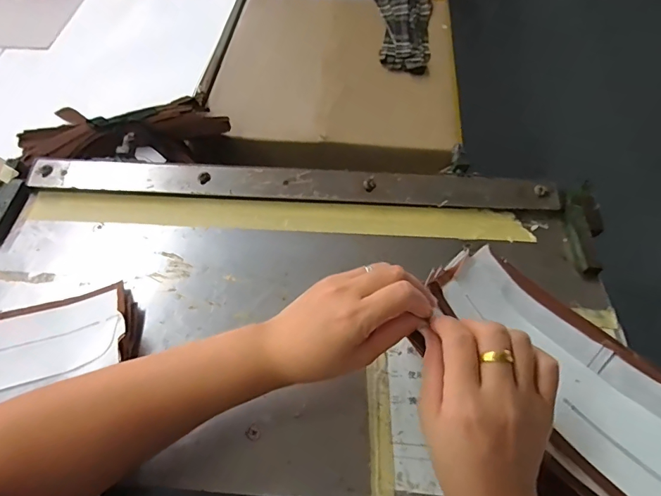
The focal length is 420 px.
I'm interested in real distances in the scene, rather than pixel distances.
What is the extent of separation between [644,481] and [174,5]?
1.12m

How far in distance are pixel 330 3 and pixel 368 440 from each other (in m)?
0.93

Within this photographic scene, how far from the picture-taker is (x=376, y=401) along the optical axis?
0.36 m

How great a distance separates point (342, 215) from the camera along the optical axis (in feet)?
1.49

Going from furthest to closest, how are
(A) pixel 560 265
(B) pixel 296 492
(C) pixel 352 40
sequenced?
(C) pixel 352 40 > (A) pixel 560 265 > (B) pixel 296 492

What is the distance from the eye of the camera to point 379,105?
77.9cm

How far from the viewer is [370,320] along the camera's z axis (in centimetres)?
25.9

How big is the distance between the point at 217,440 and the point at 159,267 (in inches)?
7.01

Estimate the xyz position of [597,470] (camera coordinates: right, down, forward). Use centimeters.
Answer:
(17.0, 14.3, 28.6)

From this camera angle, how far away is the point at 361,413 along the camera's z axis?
0.35 meters

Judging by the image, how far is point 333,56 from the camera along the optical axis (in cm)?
84.4

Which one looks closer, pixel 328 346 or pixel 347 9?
pixel 328 346

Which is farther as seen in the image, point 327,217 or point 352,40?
point 352,40

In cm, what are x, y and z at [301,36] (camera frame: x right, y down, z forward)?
(-6.2, -44.4, 88.7)

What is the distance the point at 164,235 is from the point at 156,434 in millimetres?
224

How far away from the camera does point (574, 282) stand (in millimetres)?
437

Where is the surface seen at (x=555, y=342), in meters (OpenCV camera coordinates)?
(0.173, 0.073, 0.342)

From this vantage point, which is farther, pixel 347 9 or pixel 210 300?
pixel 347 9

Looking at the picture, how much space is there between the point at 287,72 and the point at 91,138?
37.7cm

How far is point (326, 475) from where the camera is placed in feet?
1.06

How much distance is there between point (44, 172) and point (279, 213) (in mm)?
272

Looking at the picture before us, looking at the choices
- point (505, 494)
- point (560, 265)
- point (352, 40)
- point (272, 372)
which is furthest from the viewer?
point (352, 40)

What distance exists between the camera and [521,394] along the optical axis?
0.807 feet
